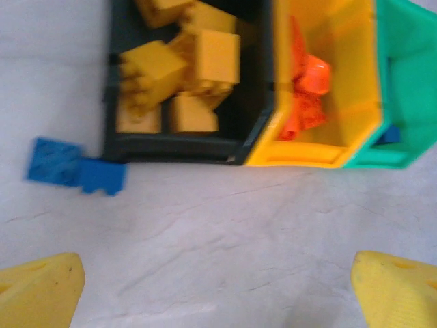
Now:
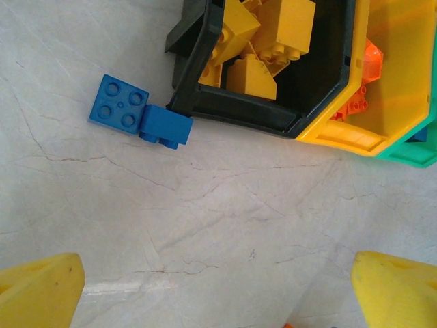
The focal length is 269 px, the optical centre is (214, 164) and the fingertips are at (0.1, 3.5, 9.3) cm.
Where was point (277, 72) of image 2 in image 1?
[216, 103]
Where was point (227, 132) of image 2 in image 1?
[176, 169]
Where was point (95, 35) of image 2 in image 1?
[30, 99]
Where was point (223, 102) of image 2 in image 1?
[156, 144]
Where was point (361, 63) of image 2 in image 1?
[287, 86]
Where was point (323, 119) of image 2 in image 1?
[266, 142]
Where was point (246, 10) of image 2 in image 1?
[170, 53]
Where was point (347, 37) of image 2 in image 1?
[266, 65]
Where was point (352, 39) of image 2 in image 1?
[274, 66]
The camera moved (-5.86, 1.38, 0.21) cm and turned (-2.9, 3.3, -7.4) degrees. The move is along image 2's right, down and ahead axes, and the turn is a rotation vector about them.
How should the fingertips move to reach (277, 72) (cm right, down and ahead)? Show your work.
Match in image 1: (216, 103)
Lens distortion: small
With the camera's turn undone = (216, 103) rotated by (2.9, -3.3, 7.4) degrees = (209, 88)
Disparity in x = 209 − 277 = -68 px
Pixels from centre = 209 − 214 = -5 px
Depth = (focal length × move right − pixels from centre × move ahead) ÷ disparity = (269 × (-5.86) − (-5) × 0.21) ÷ (-68) = (-1576.34 − (-1.05)) ÷ (-68) = -1575.29 ÷ (-68) = 23.2 cm
Right of the camera = (x − centre x) × depth ÷ focal length = (277 − 214) × 23.2 ÷ 269 = 5.4 cm
Down from the camera = (y − centre y) × depth ÷ focal length = (72 − 164) × 23.2 ÷ 269 = -7.9 cm
From the fingertips = (right, down, depth) − fingertips = (5.4, -7.9, 23.2) − (0.1, 3.5, 9.3) = (5.3, -11.4, 13.9) cm
Would closing now pinch that exact spot? no
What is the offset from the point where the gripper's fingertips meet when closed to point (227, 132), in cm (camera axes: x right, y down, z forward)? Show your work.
Match in image 1: (176, 169)
Lens distortion: small
With the camera's turn undone = (176, 169) rotated by (2.9, -3.3, 7.4) degrees = (161, 149)
Disparity in x = 161 − 227 = -66 px
Pixels from centre = 161 − 214 = -53 px
Depth = (focal length × move right − pixels from centre × move ahead) ÷ disparity = (269 × (-5.86) − (-53) × 0.21) ÷ (-66) = (-1576.34 − (-11.13)) ÷ (-66) = -1565.21 ÷ (-66) = 23.7 cm
Right of the camera = (x − centre x) × depth ÷ focal length = (227 − 214) × 23.7 ÷ 269 = 1.1 cm
Down from the camera = (y − centre y) × depth ÷ focal length = (132 − 164) × 23.7 ÷ 269 = -2.8 cm
From the fingertips = (right, down, depth) − fingertips = (1.1, -2.8, 23.7) − (0.1, 3.5, 9.3) = (1.0, -6.3, 14.4) cm
Would closing now pinch that exact spot? no
